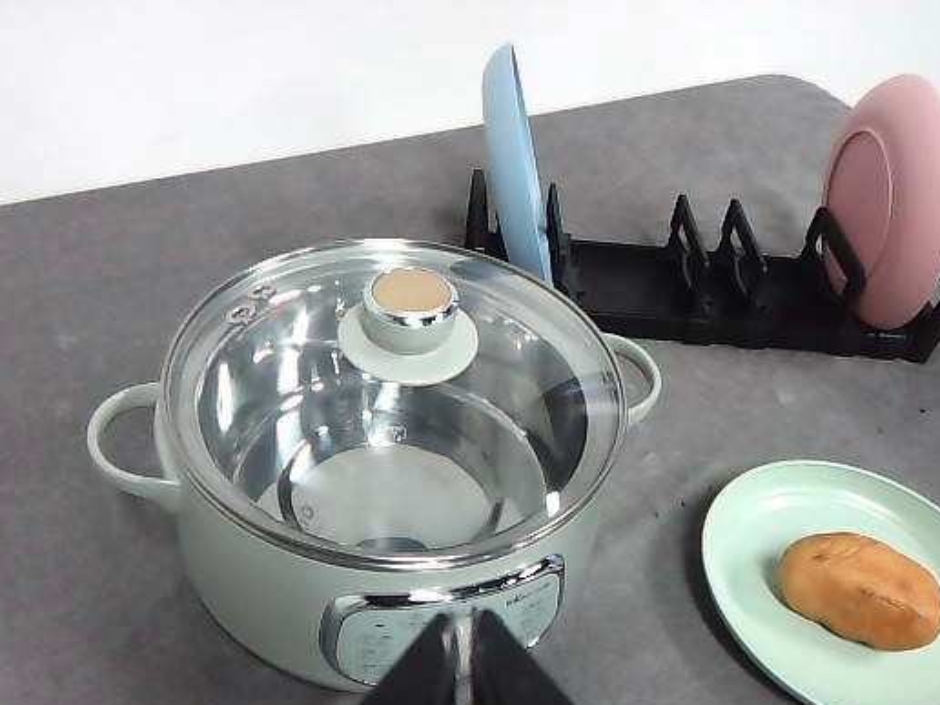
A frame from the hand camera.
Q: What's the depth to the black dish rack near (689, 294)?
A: 712 millimetres or so.
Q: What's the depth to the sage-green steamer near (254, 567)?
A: 383 millimetres or so.
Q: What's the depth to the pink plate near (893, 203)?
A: 614 millimetres or so.
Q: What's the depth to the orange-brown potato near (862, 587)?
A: 493 millimetres or so.
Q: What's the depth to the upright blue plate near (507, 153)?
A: 571 millimetres or so.
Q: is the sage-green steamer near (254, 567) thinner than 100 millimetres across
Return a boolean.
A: False
